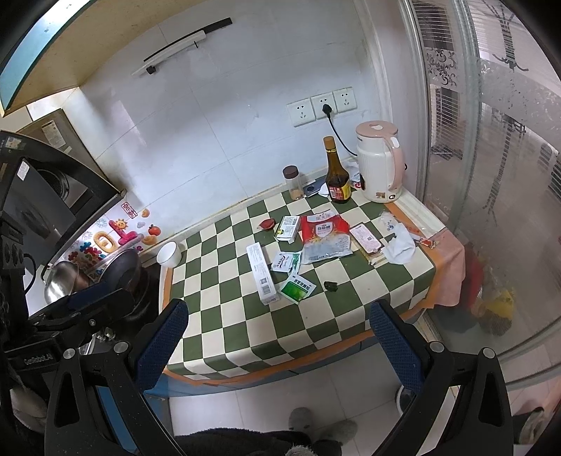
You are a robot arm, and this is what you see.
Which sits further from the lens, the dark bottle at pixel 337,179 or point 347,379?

point 347,379

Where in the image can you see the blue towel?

not in the image

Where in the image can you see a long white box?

262,273

